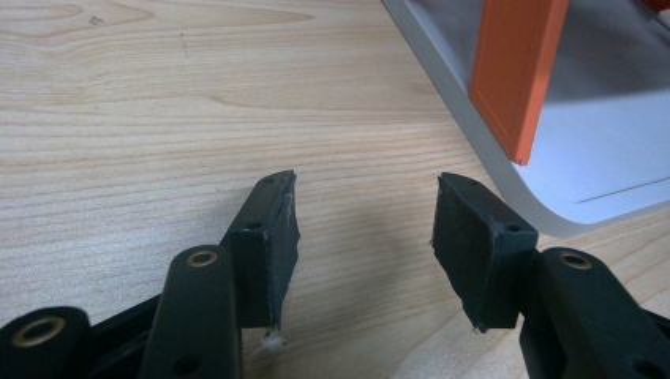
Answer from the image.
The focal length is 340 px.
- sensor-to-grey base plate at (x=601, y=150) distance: 6.3 inches
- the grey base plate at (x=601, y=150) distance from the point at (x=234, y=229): 6.8 inches
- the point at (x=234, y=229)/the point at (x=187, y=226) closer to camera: The point at (x=234, y=229)
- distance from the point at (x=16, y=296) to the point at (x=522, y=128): 6.4 inches
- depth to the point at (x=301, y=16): 6.6 inches
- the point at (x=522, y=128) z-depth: 5.0 inches
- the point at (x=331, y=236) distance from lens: 4.4 inches
